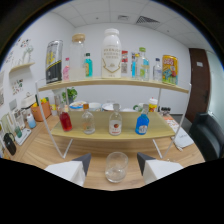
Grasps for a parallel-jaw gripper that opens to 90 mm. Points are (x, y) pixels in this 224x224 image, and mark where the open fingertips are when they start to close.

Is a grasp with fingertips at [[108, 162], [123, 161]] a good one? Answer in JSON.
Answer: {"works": false, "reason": "too_narrow"}

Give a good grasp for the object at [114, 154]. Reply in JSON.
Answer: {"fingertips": [[102, 163], [131, 165]]}

